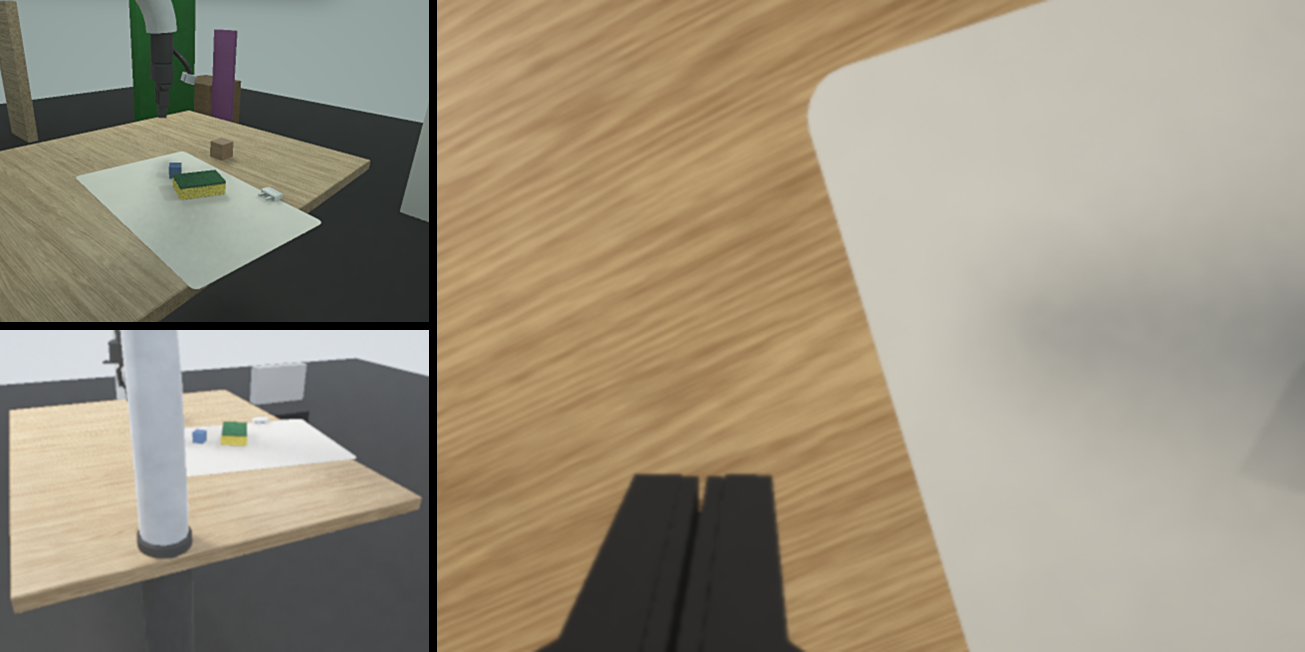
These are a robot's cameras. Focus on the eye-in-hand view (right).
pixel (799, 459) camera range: 22 centimeters
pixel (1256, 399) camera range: 22 centimeters
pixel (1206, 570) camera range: 24 centimeters
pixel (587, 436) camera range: 21 centimeters
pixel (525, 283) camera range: 19 centimeters
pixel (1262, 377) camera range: 22 centimeters
